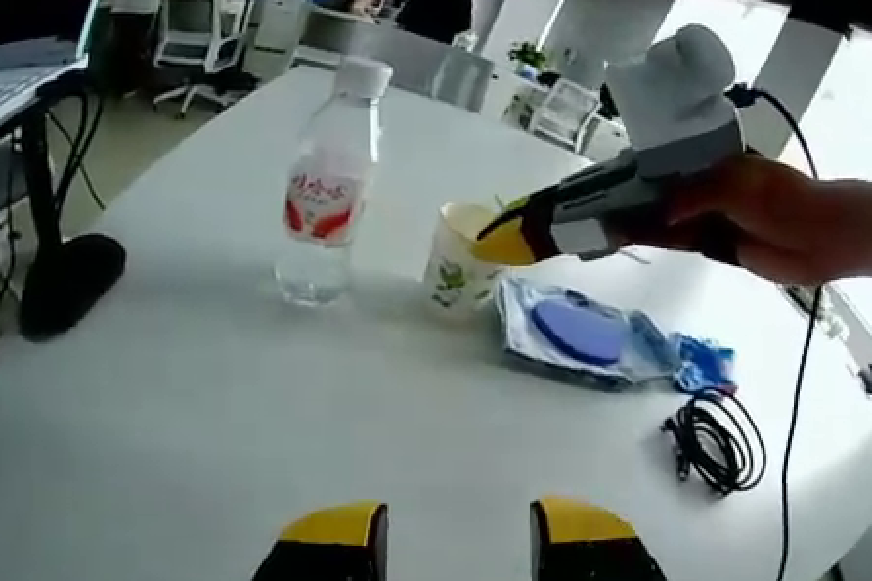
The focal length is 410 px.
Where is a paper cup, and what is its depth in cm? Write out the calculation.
Pixel: (458, 282)
Opposite edges: (452, 316), (478, 206)
Size in pixels = sqrt((478 - 452)**2 + (316 - 206)**2) = 113 px
True size ~ 9.3 cm
Distance from the camera = focal length * true size / size in pixels = 410 * 9.3 / 113 = 33.7 cm
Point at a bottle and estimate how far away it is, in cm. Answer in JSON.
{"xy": [337, 165], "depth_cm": 21.8}
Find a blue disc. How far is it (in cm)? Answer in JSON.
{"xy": [579, 331], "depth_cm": 38.4}
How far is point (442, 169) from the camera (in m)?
0.590
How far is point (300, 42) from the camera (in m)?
2.011
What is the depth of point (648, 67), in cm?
16.0
